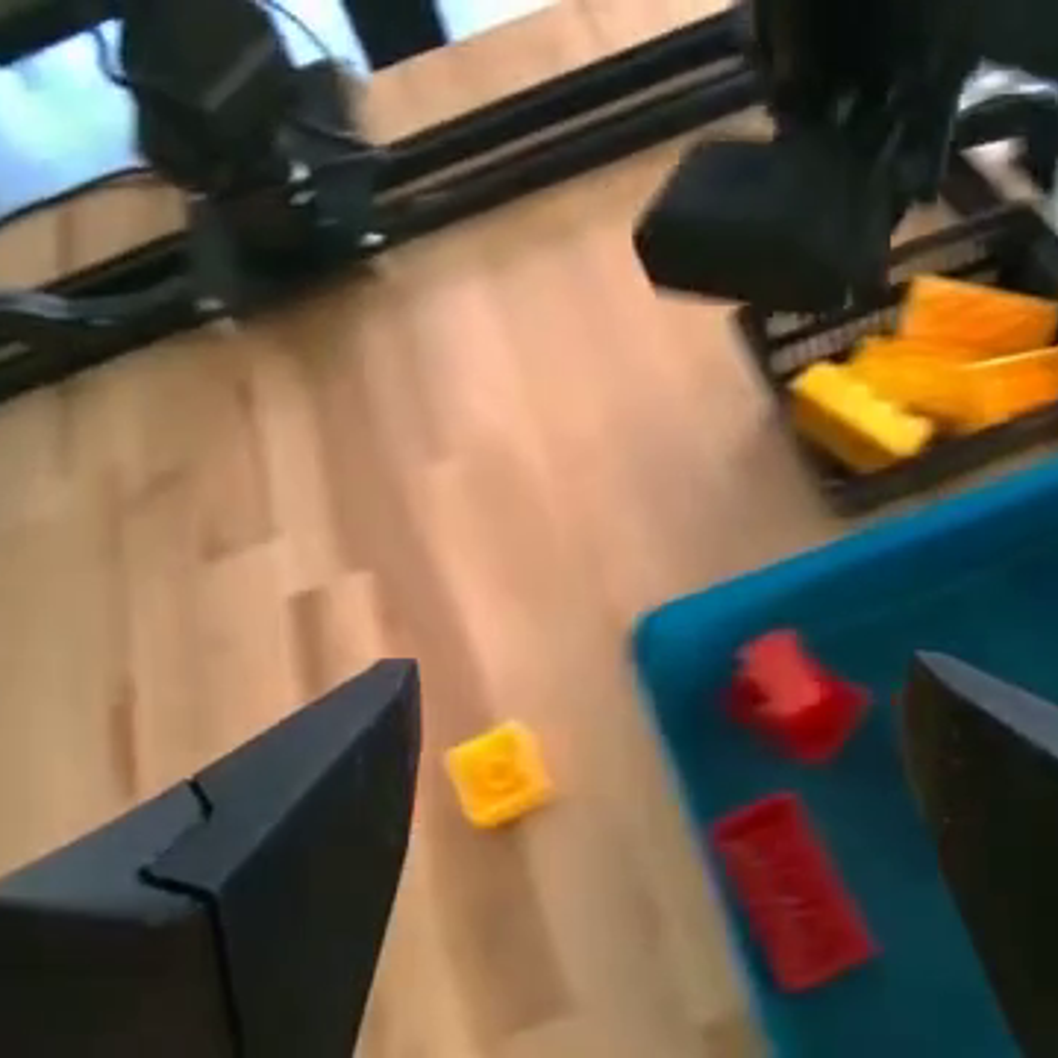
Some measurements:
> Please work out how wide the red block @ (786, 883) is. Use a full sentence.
To grasp the red block @ (786, 883), the gripper must open about 38mm.
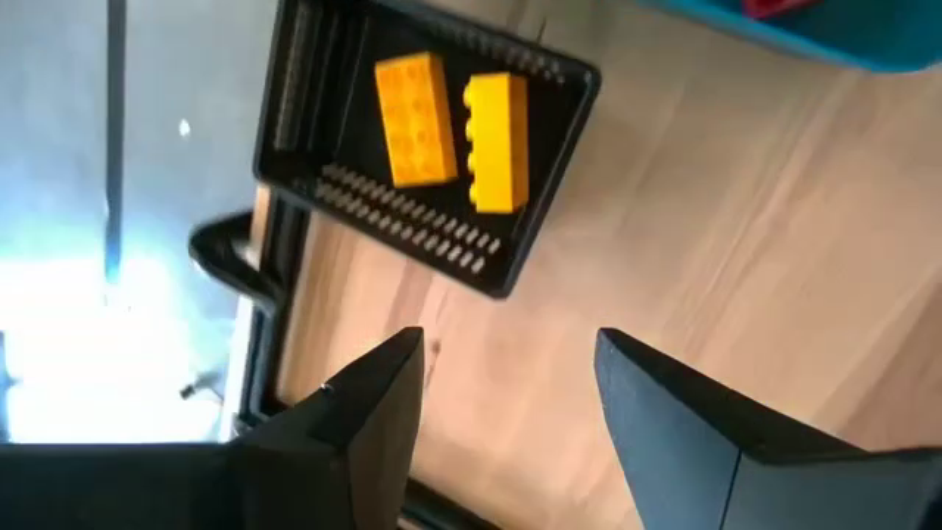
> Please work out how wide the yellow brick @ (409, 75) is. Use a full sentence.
To grasp the yellow brick @ (409, 75), the gripper must open about 34mm.
